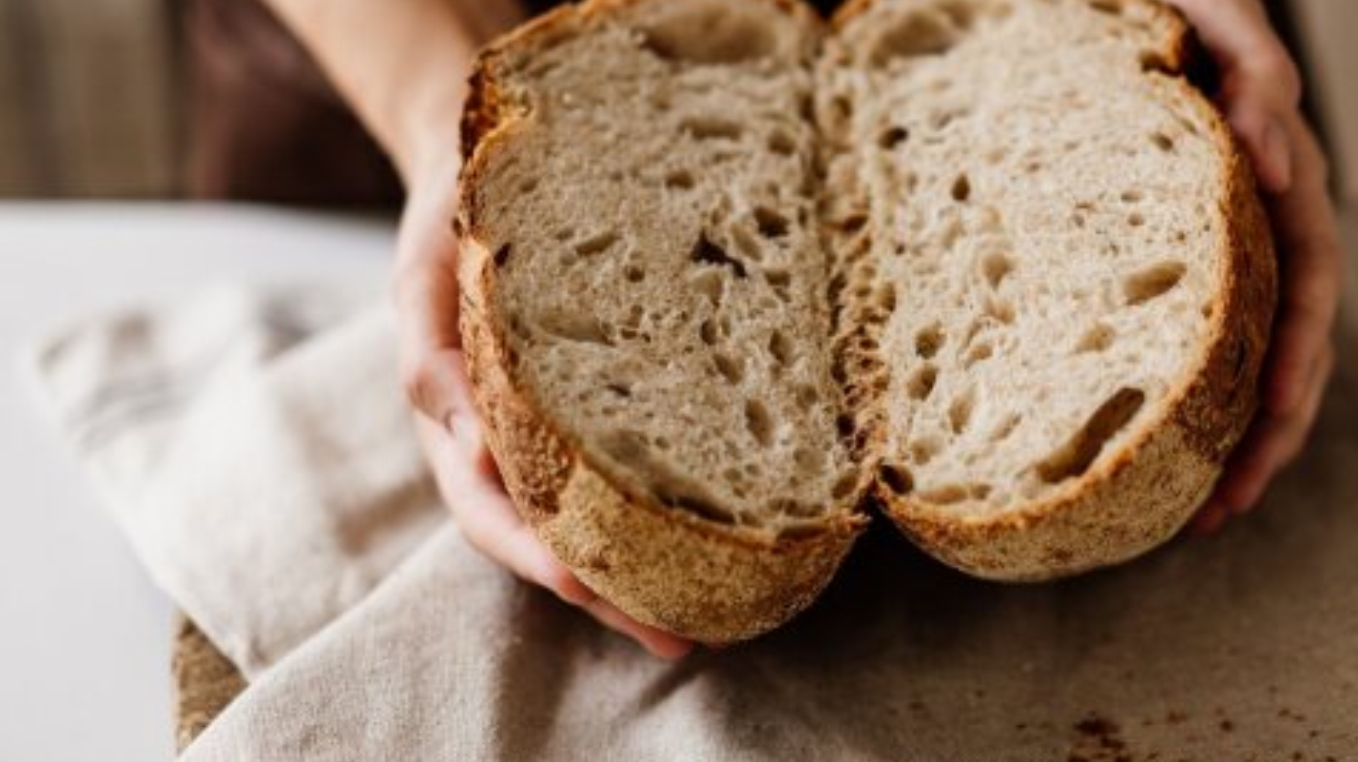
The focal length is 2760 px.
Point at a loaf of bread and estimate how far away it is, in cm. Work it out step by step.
Position in the image: (854, 281)
Endpoints: (460, 303), (1270, 258)
Apparent size = sqrt((1270 - 460)**2 + (303 - 258)**2) = 811 px
Real size ~ 24.0 cm
Distance from the camera = focal length * real size / apparent size = 2760 * 24.0 / 811 = 81.7 cm
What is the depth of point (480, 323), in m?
0.78
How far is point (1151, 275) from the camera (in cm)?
80.8
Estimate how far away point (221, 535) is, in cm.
86.8
